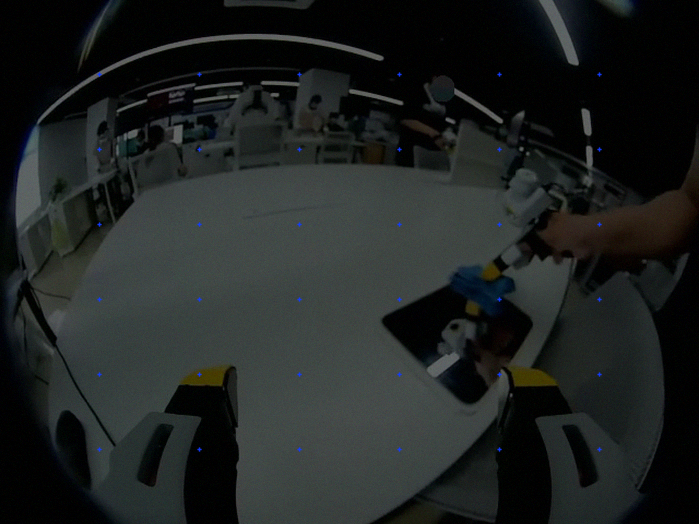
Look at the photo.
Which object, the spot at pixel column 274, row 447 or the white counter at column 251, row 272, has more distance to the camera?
the white counter at column 251, row 272
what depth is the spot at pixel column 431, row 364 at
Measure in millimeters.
~239mm
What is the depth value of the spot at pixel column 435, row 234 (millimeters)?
~556mm
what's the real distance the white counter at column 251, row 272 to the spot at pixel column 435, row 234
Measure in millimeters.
~430mm
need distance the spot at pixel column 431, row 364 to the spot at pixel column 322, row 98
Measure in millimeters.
~4818mm
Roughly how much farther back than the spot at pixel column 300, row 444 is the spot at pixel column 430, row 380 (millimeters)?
~69mm
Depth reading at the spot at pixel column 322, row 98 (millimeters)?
~3585mm
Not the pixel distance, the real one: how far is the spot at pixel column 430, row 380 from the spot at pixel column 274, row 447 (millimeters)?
~172mm
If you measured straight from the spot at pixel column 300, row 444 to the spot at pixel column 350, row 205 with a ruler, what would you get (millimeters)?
~591mm
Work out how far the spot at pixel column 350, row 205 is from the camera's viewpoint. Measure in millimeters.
~643mm
